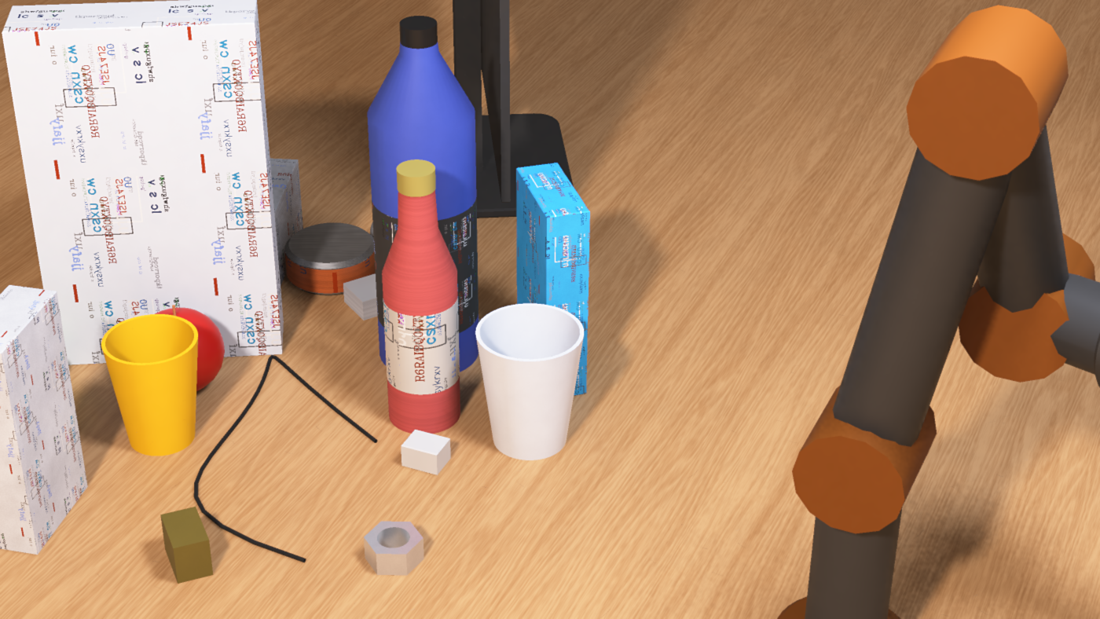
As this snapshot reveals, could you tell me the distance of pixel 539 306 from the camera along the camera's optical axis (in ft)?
4.864

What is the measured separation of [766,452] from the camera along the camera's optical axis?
148.9 cm

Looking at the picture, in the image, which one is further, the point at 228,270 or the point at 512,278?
the point at 512,278

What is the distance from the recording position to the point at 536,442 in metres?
1.466

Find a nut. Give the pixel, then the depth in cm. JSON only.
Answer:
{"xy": [394, 547], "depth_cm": 138.1}

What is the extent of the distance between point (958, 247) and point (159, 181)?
0.727m

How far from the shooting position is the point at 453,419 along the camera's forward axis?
1516 mm

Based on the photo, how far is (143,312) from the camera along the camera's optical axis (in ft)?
5.156

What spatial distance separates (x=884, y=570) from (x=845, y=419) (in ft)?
0.398

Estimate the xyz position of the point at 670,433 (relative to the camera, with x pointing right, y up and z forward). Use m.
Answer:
(0.100, -0.102, 1.511)

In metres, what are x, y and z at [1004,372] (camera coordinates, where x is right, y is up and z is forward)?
(0.291, -0.041, 1.170)

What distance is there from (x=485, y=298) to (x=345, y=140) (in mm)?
366

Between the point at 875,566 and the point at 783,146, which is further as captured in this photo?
the point at 783,146

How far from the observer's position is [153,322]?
1.484m

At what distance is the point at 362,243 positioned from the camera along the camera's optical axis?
170.7 cm

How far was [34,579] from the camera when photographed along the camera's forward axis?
1348mm

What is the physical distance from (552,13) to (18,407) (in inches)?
44.38

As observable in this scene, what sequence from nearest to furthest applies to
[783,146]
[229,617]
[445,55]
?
[229,617], [783,146], [445,55]
